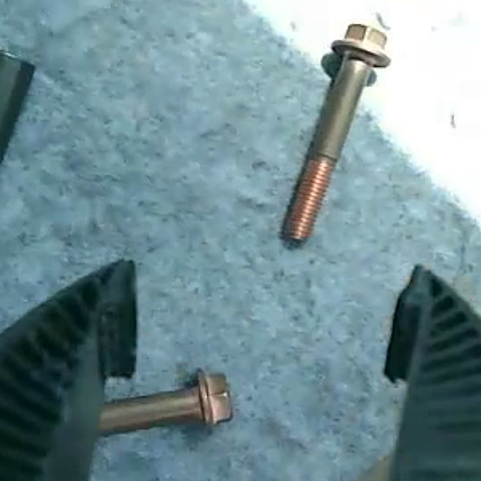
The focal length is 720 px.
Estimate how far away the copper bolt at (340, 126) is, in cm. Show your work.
Actual size: about 7.0 cm
Opposite edges: (313, 229), (368, 26)
Size in the image = sqrt((368 - 313)^2 + (229 - 26)^2) = 210 px
Depth = focal length * actual size / size in the image = 720 * 7.0 / 210 = 24.0 cm
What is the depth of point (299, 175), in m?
0.25
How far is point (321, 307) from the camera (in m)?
0.24
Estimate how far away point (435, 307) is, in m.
0.11
